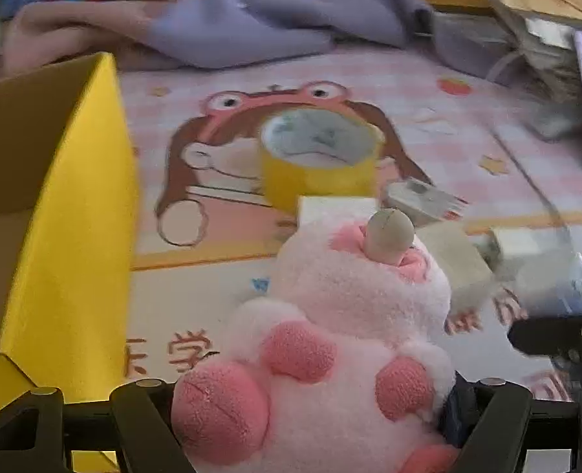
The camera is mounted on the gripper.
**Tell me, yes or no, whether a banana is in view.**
No, there is no banana in view.

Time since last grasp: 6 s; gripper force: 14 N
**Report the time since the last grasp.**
6 s

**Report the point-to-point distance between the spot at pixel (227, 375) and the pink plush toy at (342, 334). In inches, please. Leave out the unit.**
1.1

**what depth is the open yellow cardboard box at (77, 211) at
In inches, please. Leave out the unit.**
8.1

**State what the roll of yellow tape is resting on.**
The roll of yellow tape is on a cloth with a printed pattern.

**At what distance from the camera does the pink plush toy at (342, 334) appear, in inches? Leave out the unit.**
4.1

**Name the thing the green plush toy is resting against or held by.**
The plush toy is pink, not green.

